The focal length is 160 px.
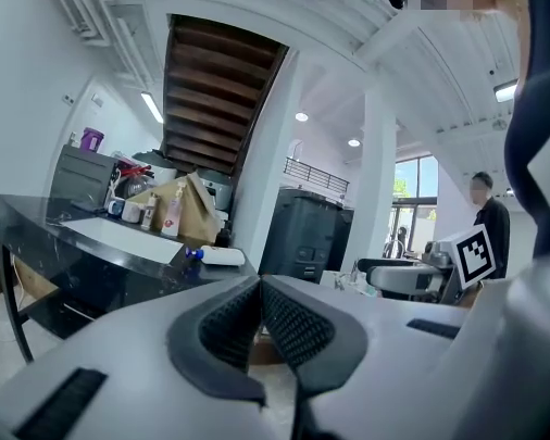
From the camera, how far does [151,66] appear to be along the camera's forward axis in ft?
4.46

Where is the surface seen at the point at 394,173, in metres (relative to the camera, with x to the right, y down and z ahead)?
(1.095, -0.393, 1.300)

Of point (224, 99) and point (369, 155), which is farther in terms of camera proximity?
point (224, 99)

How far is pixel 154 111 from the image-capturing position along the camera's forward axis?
227.1 centimetres

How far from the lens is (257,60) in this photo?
1.28 metres

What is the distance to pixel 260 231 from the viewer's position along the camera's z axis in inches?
44.58

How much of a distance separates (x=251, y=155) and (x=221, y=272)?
6.460ft

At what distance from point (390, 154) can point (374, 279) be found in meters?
1.57

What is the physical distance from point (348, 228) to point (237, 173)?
202.9 cm

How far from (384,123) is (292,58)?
1155 millimetres

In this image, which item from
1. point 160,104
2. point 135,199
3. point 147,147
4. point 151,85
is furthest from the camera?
point 147,147

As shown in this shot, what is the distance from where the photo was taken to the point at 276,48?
118.4cm

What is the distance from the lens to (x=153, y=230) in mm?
654

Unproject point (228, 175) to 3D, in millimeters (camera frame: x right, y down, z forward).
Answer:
(-791, -761, 2663)

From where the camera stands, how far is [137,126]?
249.5 cm

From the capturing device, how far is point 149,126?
2.84 metres

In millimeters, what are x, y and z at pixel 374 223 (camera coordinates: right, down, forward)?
(797, 41, 1234)

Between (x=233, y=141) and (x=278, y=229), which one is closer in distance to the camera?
(x=278, y=229)

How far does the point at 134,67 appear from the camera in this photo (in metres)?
1.18

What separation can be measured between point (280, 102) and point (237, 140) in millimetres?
1142

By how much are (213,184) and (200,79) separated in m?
1.27

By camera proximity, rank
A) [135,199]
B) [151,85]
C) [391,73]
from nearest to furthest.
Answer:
[135,199] < [391,73] < [151,85]

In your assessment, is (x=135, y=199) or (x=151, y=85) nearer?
(x=135, y=199)
